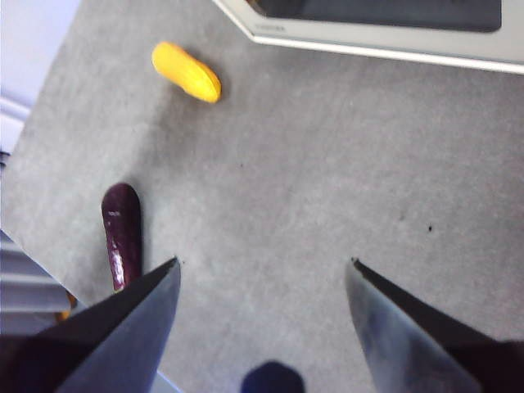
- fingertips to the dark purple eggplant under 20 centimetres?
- no
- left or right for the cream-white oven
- right
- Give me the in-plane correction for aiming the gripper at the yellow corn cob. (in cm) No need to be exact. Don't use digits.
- ten centimetres left, five centimetres up
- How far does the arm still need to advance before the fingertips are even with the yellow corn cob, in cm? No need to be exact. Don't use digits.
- thirty-seven centimetres
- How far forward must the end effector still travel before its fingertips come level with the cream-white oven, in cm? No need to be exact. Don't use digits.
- twenty-four centimetres
